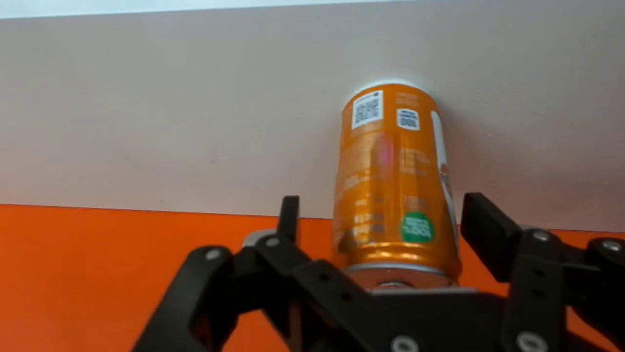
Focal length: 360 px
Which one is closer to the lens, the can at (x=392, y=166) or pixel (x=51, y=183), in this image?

can at (x=392, y=166)

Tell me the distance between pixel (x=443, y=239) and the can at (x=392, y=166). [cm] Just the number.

3.7

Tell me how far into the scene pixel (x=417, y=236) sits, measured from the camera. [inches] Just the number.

5.4

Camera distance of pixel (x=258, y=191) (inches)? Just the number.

11.6

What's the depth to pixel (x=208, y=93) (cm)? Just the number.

21.4

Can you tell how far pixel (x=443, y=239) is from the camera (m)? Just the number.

0.142

